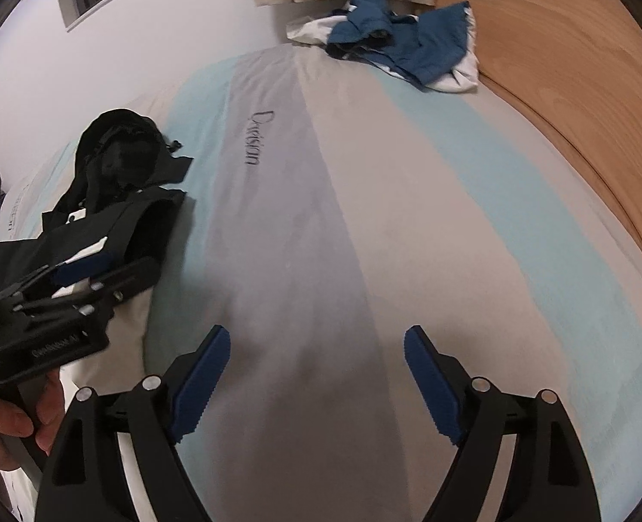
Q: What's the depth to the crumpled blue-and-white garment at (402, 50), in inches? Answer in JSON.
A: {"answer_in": 15.7}
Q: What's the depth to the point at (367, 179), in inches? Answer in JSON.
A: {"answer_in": 11.8}
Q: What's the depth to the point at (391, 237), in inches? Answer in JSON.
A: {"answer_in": 9.8}
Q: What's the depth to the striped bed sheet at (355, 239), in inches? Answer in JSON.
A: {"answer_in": 10.0}
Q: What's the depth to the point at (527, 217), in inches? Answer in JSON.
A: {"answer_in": 9.6}
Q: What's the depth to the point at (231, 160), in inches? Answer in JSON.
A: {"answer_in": 14.0}
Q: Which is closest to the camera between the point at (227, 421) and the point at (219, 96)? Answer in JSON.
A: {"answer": "point at (227, 421)"}
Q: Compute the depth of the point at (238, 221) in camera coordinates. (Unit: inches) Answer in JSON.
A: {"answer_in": 11.2}
